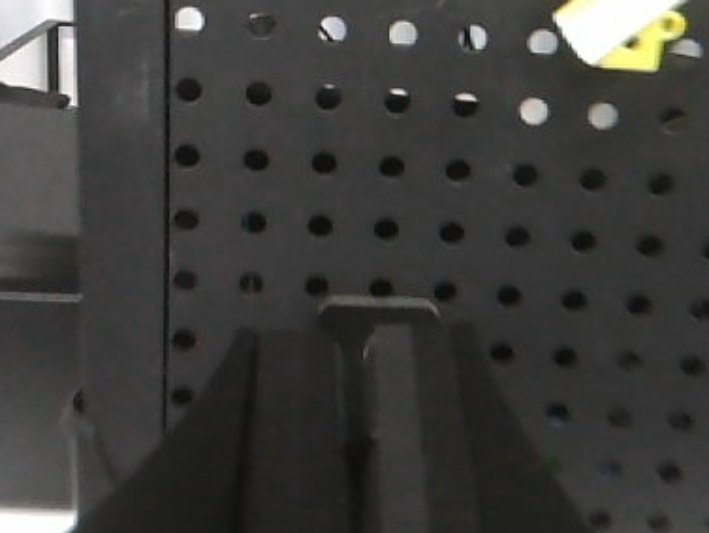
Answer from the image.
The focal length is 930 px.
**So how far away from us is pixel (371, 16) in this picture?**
8 inches

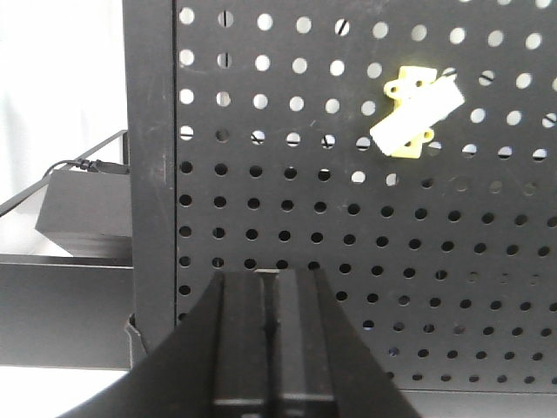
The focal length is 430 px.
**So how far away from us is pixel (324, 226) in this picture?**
8 inches

